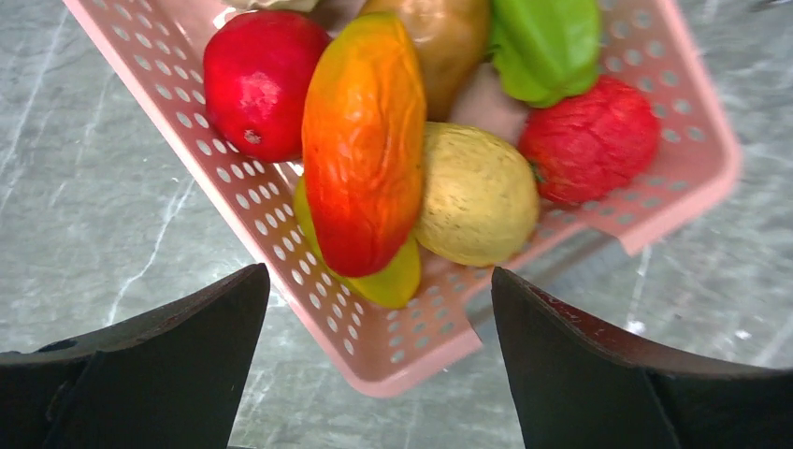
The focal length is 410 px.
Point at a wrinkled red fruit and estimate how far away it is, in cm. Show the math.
Pixel: (590, 139)
Edges: (569, 98), (614, 187)
Span in the image = √((614 - 569)² + (187 - 98)²) = 100 px
True span ≈ 5.0 cm
Distance = focal length · true span / span in the image = 410 · 5.0 / 100 = 20.5 cm
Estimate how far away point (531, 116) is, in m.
0.215
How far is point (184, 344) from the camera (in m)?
0.090
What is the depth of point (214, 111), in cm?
18.8
